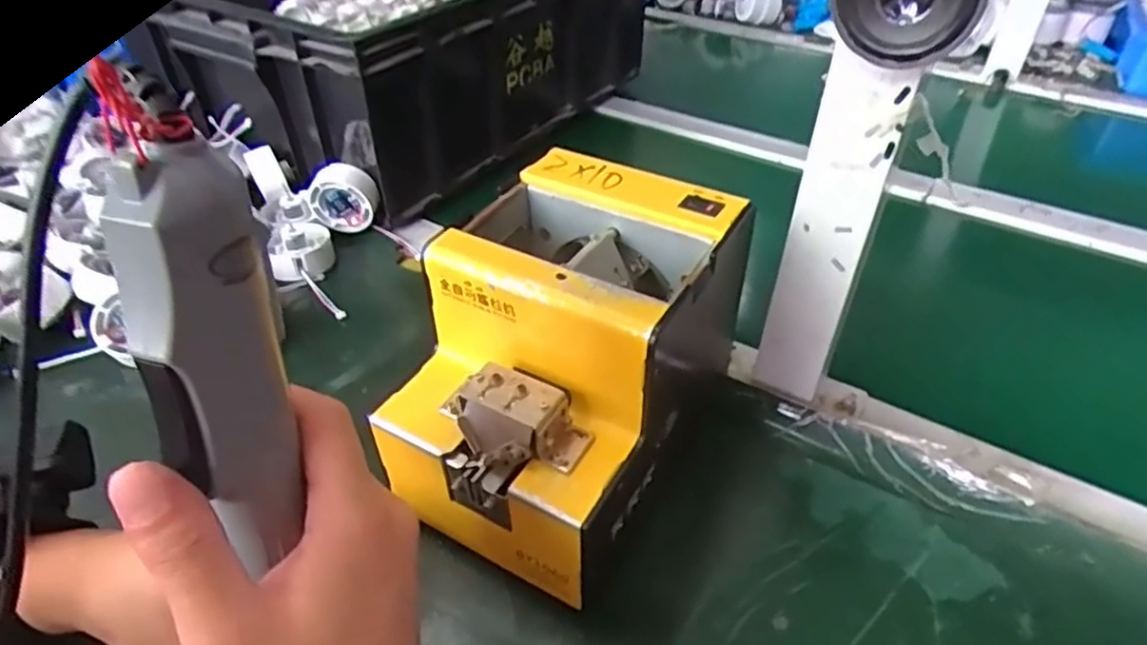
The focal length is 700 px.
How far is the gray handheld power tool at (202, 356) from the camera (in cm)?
20.4
